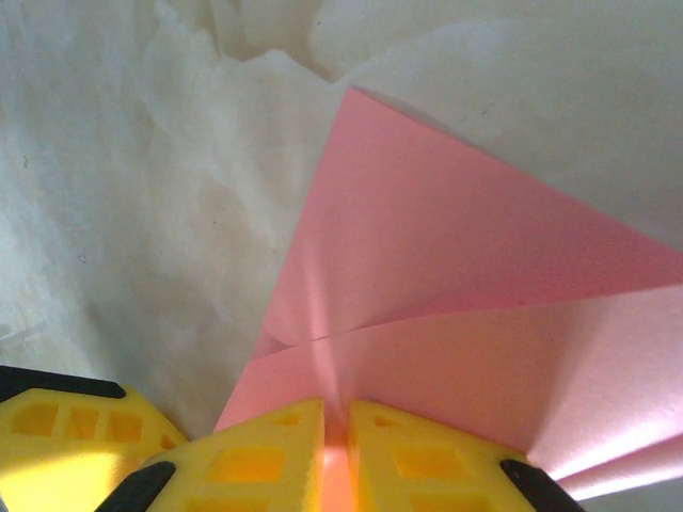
[request] Camera-wise, point <15, 233> or point <529, 161>, which is closer?
[reply] Point <529, 161>.
[request] Give the 3D distance separating point <173, 79> and point <529, 161>. Use cm.
[reply] 9.3 cm.
[request] Tell me how far it is between point <628, 430> and point <491, 238>. Use cm.
[reply] 3.5 cm.
[request] Checking: how far is point <557, 329> from my camera right now (cm)?
[reply] 6.5 cm.
[request] From the camera's point of view, is point <491, 238> more than 3.9 cm away?
[reply] Yes.
